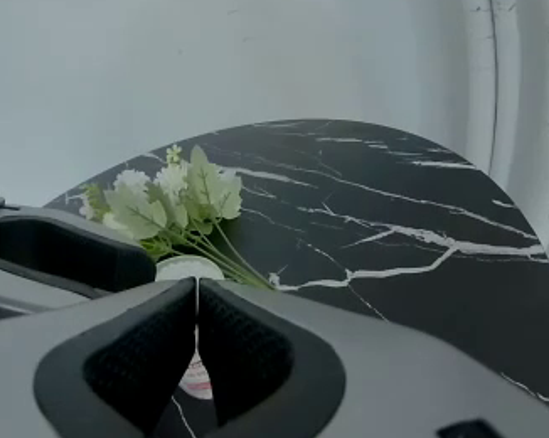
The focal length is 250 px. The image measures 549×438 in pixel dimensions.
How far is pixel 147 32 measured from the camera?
0.449m

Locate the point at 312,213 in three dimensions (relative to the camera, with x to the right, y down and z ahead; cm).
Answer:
(4.1, -0.6, 28.5)

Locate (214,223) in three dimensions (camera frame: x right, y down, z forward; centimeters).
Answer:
(-6.4, 0.6, 27.6)

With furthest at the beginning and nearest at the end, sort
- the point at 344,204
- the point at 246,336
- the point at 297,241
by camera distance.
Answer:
the point at 344,204
the point at 297,241
the point at 246,336

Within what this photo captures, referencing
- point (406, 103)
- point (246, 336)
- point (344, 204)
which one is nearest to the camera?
point (246, 336)

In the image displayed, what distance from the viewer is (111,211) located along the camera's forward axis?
219 millimetres

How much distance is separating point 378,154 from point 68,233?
37.1 cm

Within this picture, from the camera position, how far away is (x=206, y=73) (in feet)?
1.776

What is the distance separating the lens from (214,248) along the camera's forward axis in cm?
26.1

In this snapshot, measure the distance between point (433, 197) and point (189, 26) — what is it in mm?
596

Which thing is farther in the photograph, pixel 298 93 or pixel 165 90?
pixel 298 93

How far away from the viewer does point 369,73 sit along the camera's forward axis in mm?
626

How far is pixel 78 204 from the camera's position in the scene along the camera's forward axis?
42.1 centimetres

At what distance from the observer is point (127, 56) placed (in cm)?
46.6

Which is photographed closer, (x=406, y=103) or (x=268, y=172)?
(x=268, y=172)

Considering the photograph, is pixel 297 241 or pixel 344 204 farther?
pixel 344 204

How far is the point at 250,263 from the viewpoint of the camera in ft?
0.787

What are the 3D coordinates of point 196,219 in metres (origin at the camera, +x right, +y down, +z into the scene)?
(-0.085, 0.003, 0.275)

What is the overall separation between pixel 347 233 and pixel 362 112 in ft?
1.830

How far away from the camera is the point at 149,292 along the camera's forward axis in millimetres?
85

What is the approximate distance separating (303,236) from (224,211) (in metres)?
0.093

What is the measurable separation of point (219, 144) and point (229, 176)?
0.940 feet

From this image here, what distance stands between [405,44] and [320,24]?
257 millimetres
